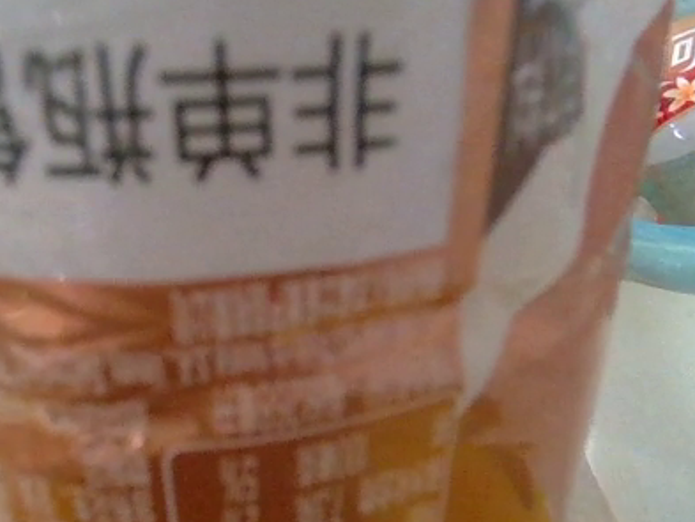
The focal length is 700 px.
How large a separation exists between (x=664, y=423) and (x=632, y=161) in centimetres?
27.5

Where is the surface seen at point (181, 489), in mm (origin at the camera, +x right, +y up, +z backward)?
(-12, -17, -49)

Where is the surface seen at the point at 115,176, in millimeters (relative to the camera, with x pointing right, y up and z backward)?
(-15, 6, -45)

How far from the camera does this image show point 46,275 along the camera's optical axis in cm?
4.6

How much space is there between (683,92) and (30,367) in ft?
1.165

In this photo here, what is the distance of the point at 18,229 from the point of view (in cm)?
4.5

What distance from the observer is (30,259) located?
0.150ft

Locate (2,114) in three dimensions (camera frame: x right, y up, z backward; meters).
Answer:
(-0.022, 0.010, -0.043)

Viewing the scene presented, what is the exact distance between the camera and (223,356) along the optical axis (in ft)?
0.158

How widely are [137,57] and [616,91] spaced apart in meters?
0.039

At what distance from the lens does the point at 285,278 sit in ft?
0.158

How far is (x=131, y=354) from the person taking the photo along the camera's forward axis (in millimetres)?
47

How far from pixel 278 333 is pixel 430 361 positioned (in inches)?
0.50

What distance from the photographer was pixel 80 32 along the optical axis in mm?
43

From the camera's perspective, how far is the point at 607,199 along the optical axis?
2.50 inches

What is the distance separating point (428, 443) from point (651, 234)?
0.713ft

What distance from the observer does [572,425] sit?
68 mm

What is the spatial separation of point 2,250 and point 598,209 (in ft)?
0.158
